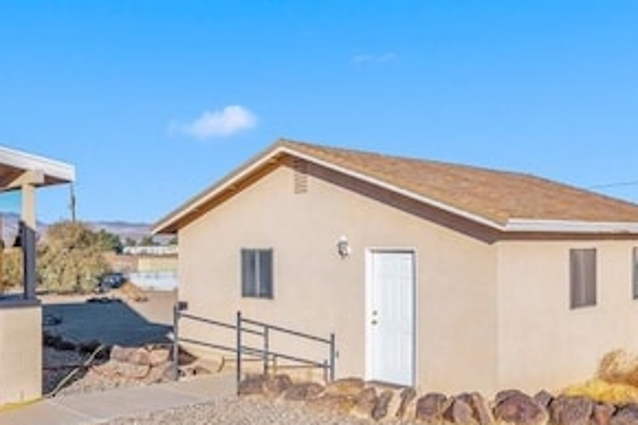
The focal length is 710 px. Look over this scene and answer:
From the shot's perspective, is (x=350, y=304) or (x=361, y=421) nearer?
(x=361, y=421)

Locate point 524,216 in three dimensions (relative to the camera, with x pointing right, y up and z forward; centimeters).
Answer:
(264, -8, 935)

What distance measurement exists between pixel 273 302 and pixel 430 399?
3858 mm

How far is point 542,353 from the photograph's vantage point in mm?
9996

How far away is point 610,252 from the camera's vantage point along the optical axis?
11.8 metres

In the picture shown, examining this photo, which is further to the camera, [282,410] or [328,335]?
[328,335]

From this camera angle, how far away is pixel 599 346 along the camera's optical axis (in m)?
11.3

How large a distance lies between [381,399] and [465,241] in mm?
2394

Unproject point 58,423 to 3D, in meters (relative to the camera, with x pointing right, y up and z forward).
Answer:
(-2.83, -2.29, 7.37)

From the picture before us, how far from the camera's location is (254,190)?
39.4ft

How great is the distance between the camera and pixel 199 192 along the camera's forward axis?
12.3 m

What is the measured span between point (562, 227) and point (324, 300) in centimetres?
355

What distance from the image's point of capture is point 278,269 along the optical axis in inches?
452

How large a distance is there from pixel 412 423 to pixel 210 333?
534cm

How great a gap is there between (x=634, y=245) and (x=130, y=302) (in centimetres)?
1806

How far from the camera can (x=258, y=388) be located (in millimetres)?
9233

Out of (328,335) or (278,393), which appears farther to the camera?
(328,335)

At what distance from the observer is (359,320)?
408 inches

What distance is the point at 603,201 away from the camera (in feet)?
45.9

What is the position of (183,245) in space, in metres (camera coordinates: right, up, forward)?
(-2.54, -0.63, 13.06)

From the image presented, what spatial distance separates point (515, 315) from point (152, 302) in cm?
1917
